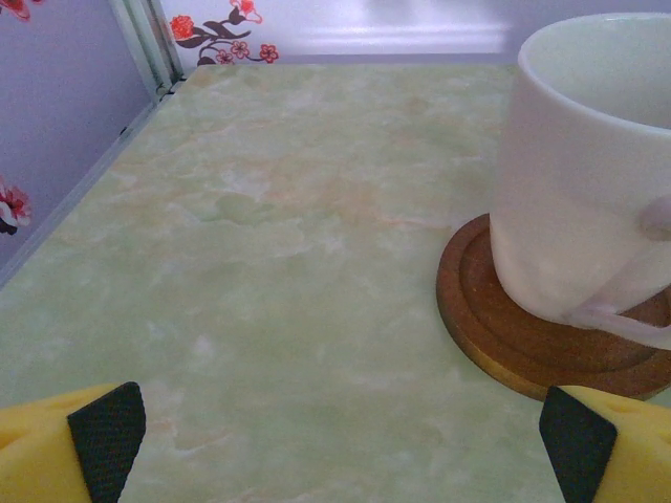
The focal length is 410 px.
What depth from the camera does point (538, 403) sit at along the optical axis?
0.541 feet

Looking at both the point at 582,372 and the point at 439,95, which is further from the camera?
the point at 439,95

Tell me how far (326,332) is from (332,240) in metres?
0.061

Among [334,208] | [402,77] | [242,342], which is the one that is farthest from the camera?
[402,77]

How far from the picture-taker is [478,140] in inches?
11.48

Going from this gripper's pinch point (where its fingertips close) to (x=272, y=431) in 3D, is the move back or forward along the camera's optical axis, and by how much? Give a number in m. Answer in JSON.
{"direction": "forward", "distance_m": 0.071}

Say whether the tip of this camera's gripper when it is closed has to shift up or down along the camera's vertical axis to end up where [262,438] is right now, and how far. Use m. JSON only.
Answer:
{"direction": "down", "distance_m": 0.045}

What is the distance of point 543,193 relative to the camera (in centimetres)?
12.9

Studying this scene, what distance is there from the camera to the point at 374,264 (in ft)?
0.726

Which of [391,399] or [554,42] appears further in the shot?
[391,399]

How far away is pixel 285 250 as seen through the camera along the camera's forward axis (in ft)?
0.767

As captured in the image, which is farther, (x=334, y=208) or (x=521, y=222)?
(x=334, y=208)

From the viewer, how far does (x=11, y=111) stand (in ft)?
0.986

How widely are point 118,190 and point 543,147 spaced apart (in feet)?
0.884

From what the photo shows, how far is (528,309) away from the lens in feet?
0.585

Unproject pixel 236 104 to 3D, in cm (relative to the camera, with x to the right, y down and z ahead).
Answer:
(-8.6, -12.8, 35.8)

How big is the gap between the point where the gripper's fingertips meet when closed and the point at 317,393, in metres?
0.087

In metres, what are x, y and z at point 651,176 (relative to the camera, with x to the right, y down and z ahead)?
(0.080, -0.019, 0.103)

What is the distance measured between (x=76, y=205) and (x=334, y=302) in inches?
7.81

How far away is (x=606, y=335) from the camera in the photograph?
0.170m

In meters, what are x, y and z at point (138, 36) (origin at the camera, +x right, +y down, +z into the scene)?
(-0.201, -0.220, 0.417)

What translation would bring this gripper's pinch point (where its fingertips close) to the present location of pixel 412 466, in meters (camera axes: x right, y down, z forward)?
(0.028, 0.051, 0.058)

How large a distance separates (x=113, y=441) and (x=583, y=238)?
0.137m

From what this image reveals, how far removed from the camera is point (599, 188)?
0.112m

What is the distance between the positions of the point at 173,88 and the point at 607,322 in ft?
1.416

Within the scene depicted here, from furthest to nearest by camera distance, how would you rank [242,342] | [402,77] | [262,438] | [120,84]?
[120,84] > [402,77] > [242,342] > [262,438]

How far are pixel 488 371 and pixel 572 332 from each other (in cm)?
3.9
